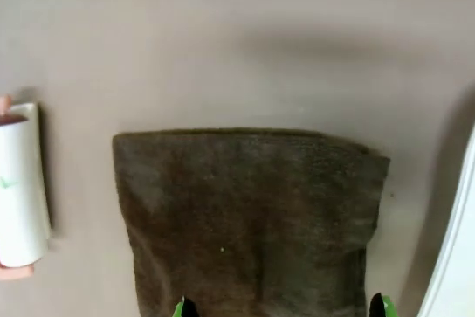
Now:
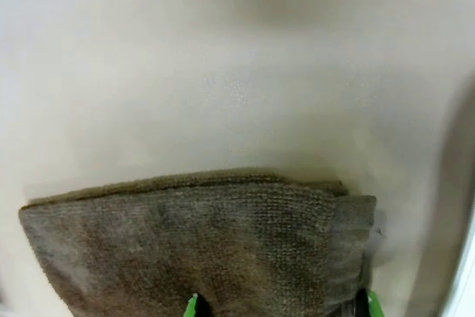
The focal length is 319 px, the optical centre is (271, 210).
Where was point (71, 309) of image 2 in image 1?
[129, 230]
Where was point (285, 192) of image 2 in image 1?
[328, 144]
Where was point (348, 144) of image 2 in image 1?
[373, 123]
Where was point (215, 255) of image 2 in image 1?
[268, 189]
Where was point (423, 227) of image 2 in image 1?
[423, 196]
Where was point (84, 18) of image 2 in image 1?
[202, 8]
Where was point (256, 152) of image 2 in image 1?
[310, 119]
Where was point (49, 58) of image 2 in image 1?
[169, 30]
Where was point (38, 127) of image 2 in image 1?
[147, 78]
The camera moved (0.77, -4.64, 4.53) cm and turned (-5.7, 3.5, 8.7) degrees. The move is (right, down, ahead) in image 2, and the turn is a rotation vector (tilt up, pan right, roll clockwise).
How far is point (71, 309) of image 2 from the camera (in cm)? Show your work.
Same point in image 1: (129, 230)
Lens distortion: too large to triangulate
Depth by eye ≈ 15.5 cm
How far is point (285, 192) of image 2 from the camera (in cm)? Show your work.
Same point in image 1: (328, 144)
Lens distortion: small
With the camera's turn undone = (328, 144) rotated by (5.7, -3.5, -8.7) degrees = (296, 104)
Parallax in y = 104 - 192 = -88 px
Pixels from centre = 104 - 210 = -106 px
Depth = (focal length · move down - pixels from centre · move ahead) / parallax = (319 · (-4.64) - (-106) · 4.53) / (-88) = (-1480.16 - (-480.18)) / (-88) = -999.98 / (-88) = 11.4 cm
